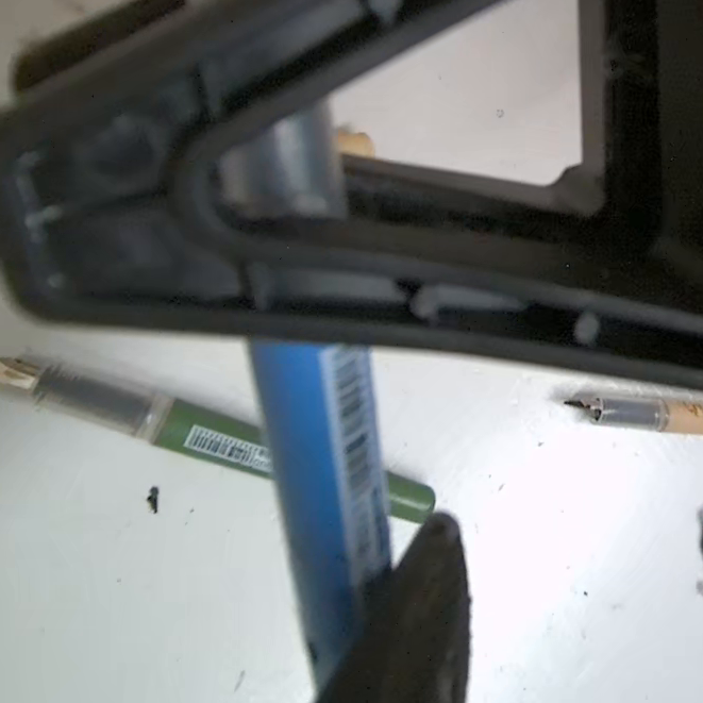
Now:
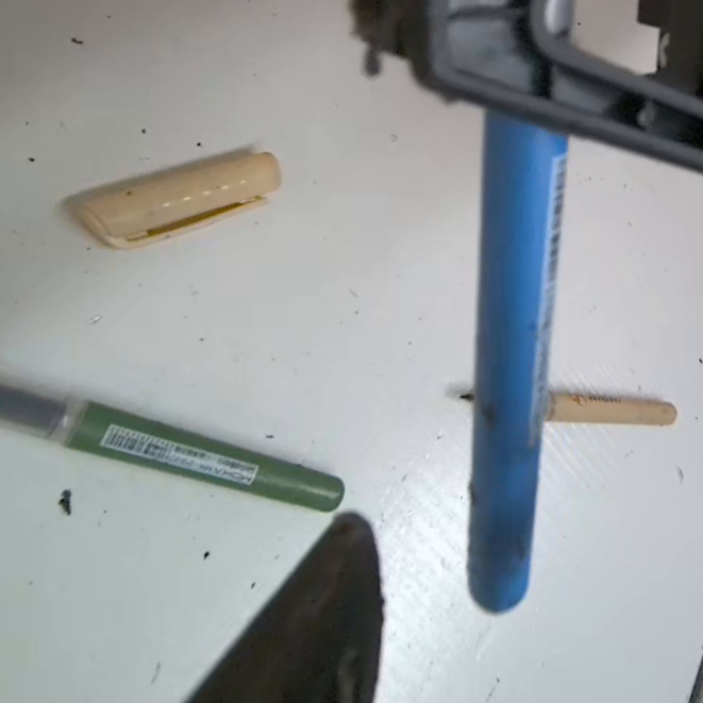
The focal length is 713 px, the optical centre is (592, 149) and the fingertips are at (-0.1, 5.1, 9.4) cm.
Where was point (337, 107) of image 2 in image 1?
[440, 82]
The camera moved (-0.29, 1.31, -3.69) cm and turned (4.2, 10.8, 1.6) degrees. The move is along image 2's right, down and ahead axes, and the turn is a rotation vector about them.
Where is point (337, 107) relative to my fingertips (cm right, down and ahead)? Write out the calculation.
In image 1: (440, 82)
Lens distortion: small
With the camera's turn undone = (440, 82) rotated by (-4.2, -10.8, -1.6) degrees = (291, 139)
Disparity in x = 291 - 337 = -46 px
Pixels from centre = 291 - 592 = -301 px
Depth = (focal length × move right - pixels from centre × move ahead) / disparity = (713 × (-0.29) - (-301) × (-3.69)) / (-46) = (-206.77 - 1110.69) / (-46) = -1317.46 / (-46) = 28.6 cm
Right of the camera = (x - centre x) × depth / focal length = (337 - 592) × 28.6 / 713 = -10.2 cm
Down from the camera = (y - centre y) × depth / focal length = (107 - 149) × 28.6 / 713 = -1.7 cm
Offset = (right, down, depth) - fingertips = (-10.2, -1.7, 28.6) - (-0.1, 5.1, 9.4) = (-10.1, -6.8, 19.2) cm
Between the fingers? no
